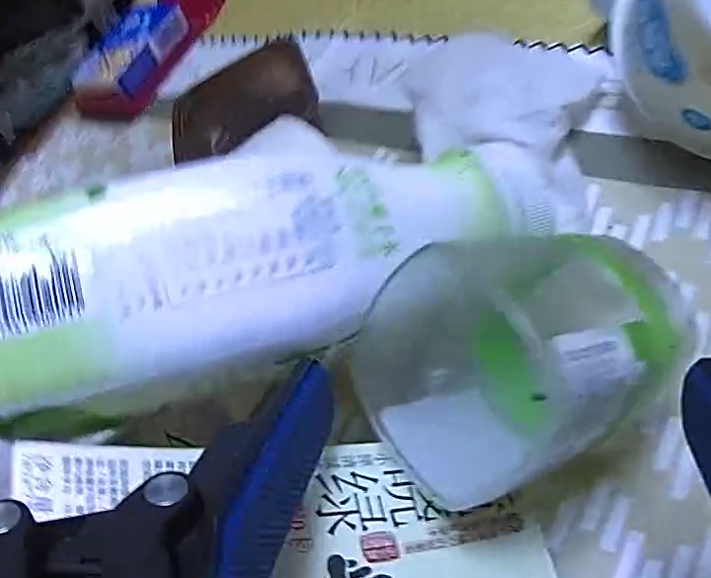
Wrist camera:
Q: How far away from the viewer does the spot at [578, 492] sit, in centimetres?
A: 15.2 cm
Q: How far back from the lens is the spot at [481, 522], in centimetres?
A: 13.6 cm
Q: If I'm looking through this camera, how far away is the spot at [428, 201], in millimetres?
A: 153 mm
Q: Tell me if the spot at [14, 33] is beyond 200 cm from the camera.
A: no
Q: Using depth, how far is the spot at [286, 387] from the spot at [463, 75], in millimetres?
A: 161 mm
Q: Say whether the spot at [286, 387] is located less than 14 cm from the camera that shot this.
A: yes
